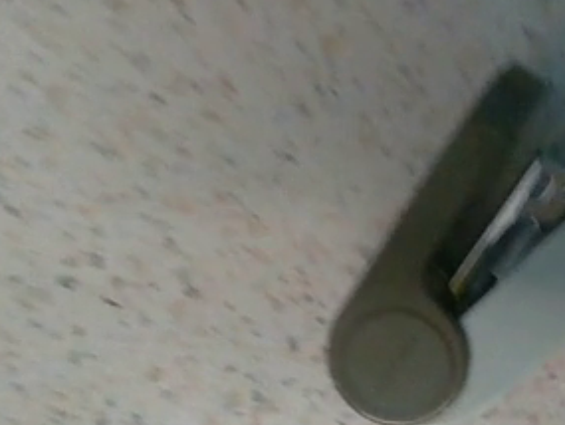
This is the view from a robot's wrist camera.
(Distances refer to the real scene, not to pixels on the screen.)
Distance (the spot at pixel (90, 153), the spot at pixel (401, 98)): 2.9 in
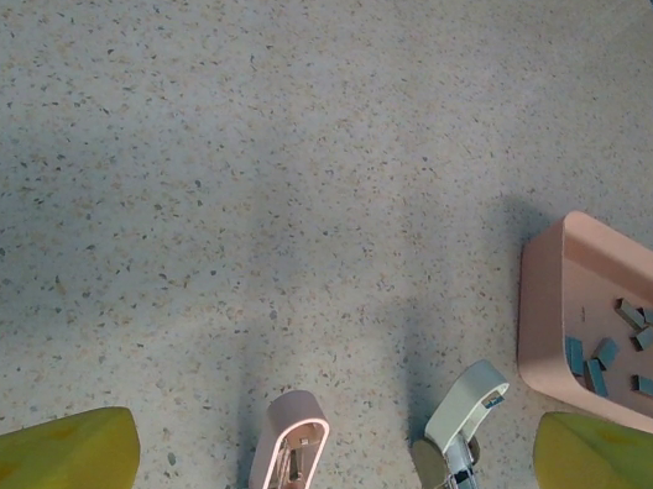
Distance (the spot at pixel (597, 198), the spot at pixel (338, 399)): 12.8 in
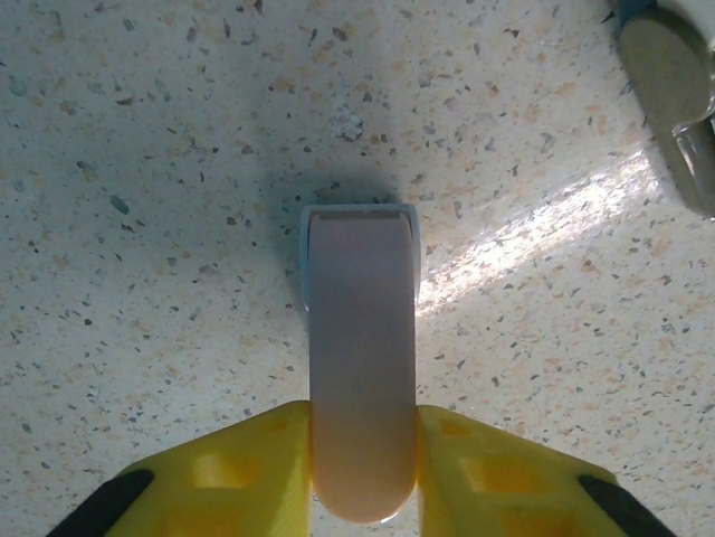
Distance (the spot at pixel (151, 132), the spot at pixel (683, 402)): 7.3 in
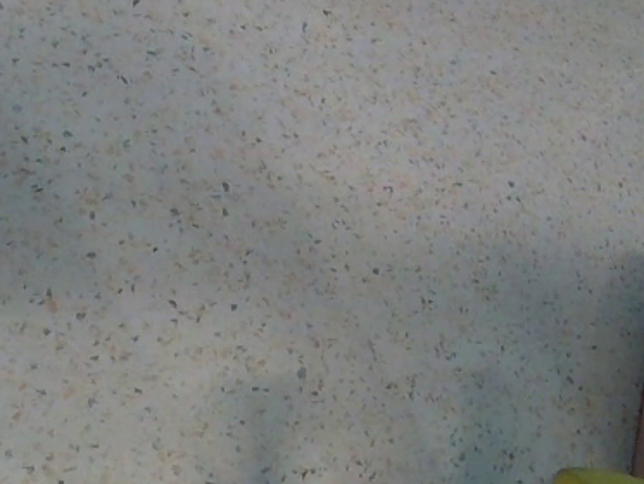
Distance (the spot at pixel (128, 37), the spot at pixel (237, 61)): 2.0 in
